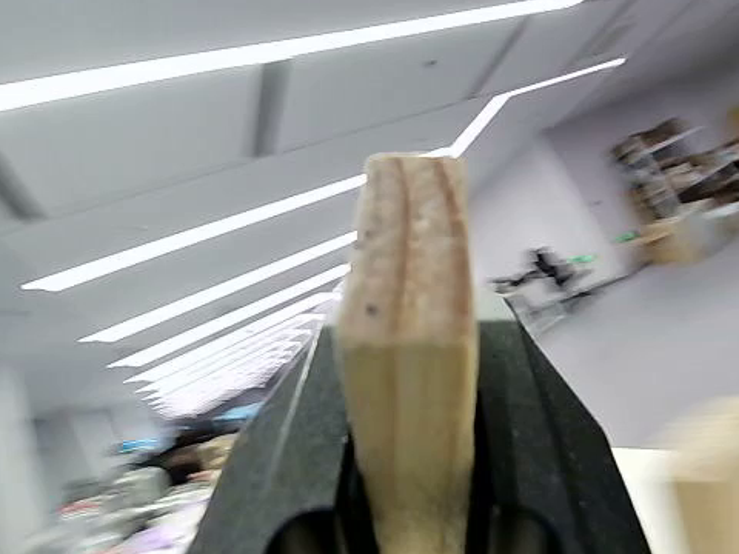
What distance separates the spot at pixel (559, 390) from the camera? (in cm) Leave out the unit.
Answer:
6.3
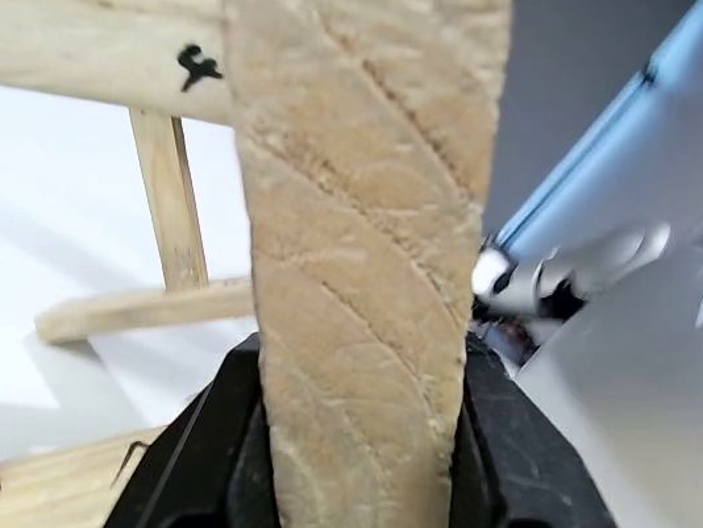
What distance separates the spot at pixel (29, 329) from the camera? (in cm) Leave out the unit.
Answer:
29.2
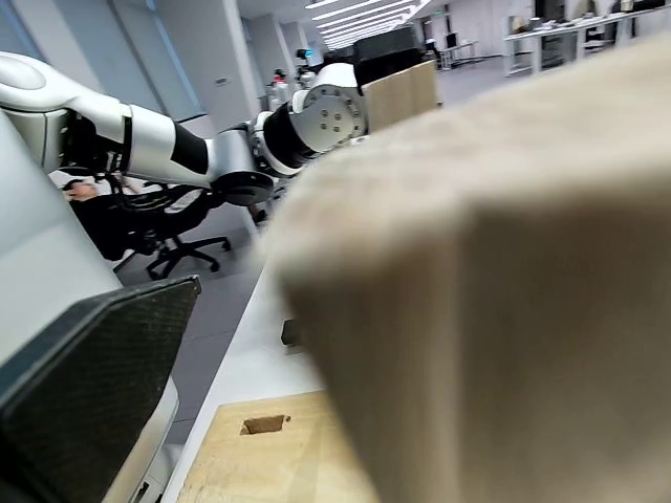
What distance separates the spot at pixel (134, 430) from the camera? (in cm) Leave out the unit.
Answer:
6.8
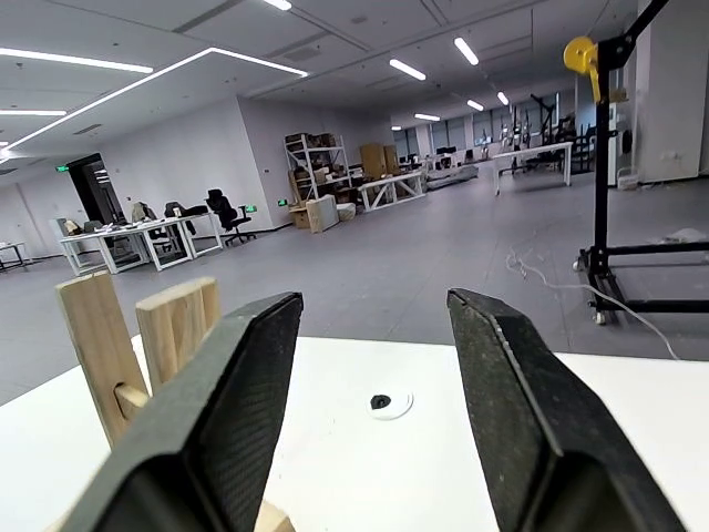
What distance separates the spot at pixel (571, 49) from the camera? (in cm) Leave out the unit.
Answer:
162.9
